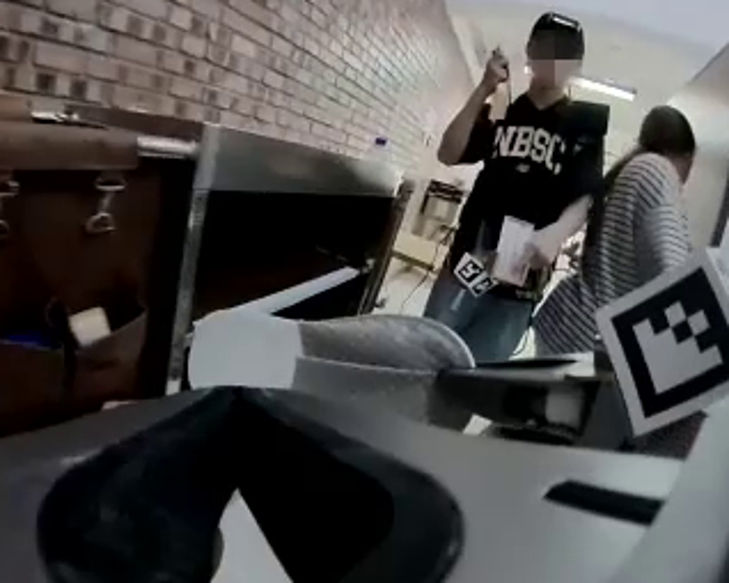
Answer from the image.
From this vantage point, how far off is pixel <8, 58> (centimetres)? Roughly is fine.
32

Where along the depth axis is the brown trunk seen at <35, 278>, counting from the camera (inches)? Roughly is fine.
9

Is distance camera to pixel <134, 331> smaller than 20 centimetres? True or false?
false

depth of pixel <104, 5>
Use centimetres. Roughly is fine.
44

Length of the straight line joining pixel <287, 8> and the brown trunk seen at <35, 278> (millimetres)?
1221

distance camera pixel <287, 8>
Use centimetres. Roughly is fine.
95

